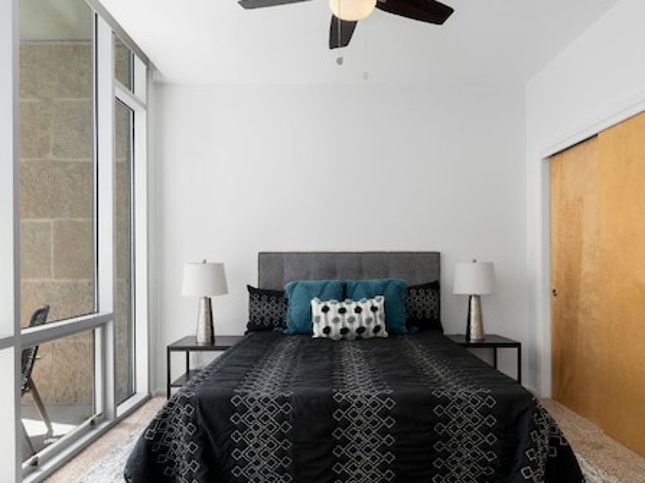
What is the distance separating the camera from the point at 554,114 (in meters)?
3.80

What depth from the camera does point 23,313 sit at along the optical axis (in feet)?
8.54

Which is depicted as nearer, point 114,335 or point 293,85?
point 114,335

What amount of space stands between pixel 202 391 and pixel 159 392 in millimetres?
2357

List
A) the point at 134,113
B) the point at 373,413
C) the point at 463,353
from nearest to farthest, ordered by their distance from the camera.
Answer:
the point at 373,413, the point at 463,353, the point at 134,113

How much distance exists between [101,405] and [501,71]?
154 inches

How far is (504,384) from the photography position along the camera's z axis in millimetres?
2132

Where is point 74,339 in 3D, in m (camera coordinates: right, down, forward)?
(-1.56, 0.62, 3.12)

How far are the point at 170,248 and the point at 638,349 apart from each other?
138 inches

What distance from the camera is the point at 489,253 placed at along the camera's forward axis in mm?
4262

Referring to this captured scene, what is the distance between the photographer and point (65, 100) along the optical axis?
311cm

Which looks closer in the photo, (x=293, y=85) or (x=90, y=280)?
(x=90, y=280)

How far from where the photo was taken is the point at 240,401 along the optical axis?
204 cm

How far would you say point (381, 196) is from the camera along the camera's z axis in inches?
168

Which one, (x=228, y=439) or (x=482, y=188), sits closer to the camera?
(x=228, y=439)

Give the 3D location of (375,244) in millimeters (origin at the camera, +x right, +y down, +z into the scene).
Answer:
(461, 29, 4250)

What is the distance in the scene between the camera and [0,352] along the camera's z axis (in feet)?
7.65

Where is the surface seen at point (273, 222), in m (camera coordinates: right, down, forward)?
(-0.42, -0.16, 4.26)

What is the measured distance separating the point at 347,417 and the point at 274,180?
263cm

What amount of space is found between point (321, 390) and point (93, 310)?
6.58ft

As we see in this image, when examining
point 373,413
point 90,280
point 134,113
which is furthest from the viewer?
point 134,113

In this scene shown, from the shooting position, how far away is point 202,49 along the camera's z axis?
3.64 m

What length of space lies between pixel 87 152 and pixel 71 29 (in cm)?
74
